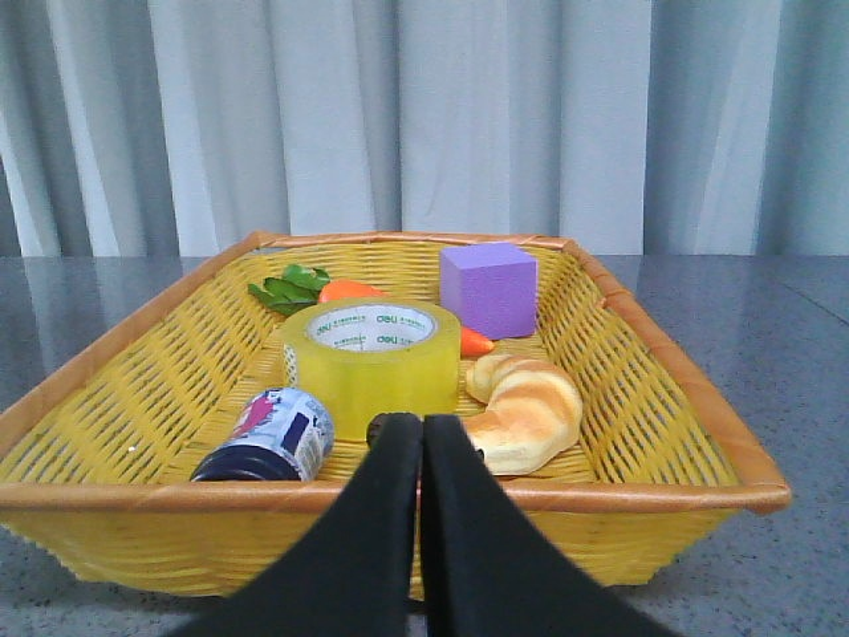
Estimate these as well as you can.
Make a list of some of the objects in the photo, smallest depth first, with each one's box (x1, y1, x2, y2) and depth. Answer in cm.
yellow basket: [0, 232, 791, 596]; 28.1 cm
croissant: [463, 354, 582, 475]; 32.1 cm
yellow tape roll: [283, 299, 460, 441]; 35.4 cm
orange carrot: [460, 326, 495, 357]; 45.8 cm
purple cube: [440, 242, 539, 340]; 47.9 cm
orange carrot: [317, 279, 386, 303]; 49.3 cm

